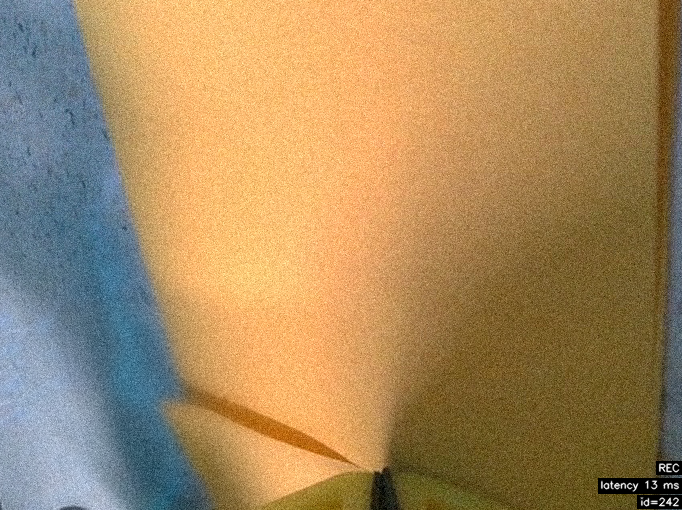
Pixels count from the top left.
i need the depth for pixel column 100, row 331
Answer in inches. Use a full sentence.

The range from the camera to pixel column 100, row 331 is 6.9 in.

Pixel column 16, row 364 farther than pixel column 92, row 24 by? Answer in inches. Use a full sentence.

Compared with pixel column 92, row 24, pixel column 16, row 364 is farther from the lens by 5.3 in.

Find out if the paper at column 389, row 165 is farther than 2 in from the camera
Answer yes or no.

Yes

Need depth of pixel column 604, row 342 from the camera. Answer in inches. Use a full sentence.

Looking through the camera, pixel column 604, row 342 is about 2.4 in away.

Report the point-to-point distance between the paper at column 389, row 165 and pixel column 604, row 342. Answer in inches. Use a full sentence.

The vector from the paper at column 389, row 165 to pixel column 604, row 342 has a length of 1.3 in.

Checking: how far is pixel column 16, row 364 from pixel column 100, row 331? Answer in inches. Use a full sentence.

The straight-line distance between pixel column 16, row 364 and pixel column 100, row 331 is 4.4 in.

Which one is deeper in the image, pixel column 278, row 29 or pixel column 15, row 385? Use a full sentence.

Of the pair pixel column 15, row 385 and pixel column 278, row 29, the one farther out is pixel column 15, row 385.

